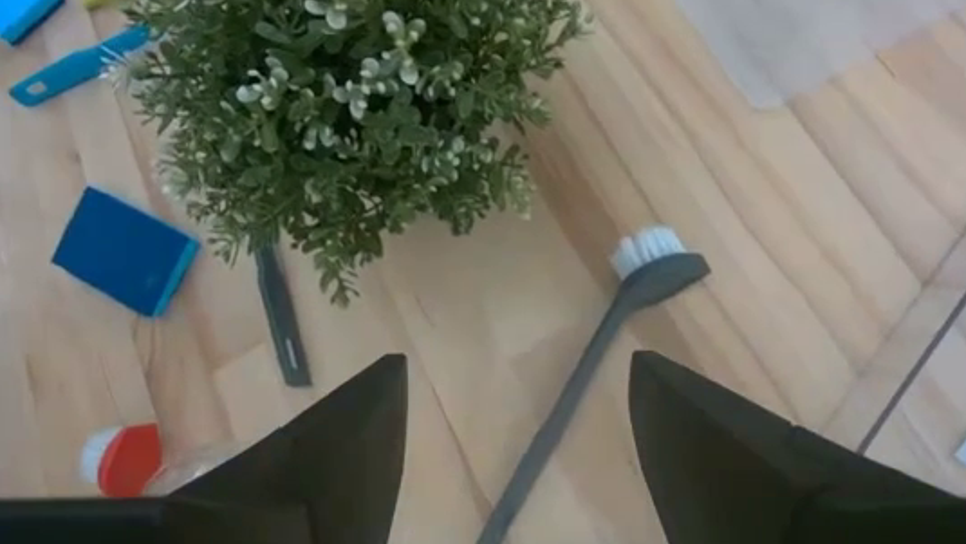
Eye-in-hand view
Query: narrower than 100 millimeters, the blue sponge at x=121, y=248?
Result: yes
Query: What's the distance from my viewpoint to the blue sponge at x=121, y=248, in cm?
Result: 41.4 centimeters
